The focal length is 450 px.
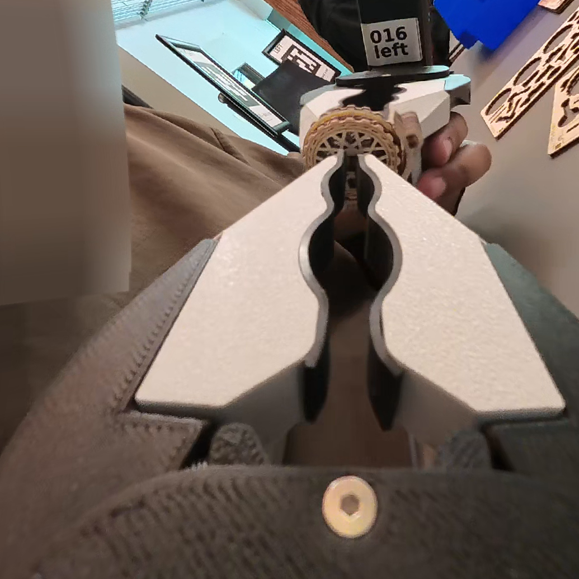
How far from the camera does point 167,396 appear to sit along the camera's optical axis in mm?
73

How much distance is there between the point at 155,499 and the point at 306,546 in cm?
1.8

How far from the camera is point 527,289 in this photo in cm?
8.0

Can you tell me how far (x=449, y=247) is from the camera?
9.0 cm

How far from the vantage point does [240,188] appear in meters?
0.37

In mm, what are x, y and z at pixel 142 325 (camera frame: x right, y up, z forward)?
(-24, -5, 83)

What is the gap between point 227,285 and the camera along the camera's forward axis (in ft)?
0.29

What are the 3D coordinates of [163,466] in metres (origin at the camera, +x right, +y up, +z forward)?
(-0.015, -0.021, 0.066)

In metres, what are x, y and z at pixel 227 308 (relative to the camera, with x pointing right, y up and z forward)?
(-0.010, -0.002, 0.084)

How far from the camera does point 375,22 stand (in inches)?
10.15

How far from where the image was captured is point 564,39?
0.32 m

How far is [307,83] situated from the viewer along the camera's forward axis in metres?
1.53

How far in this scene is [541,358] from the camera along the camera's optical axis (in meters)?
0.07
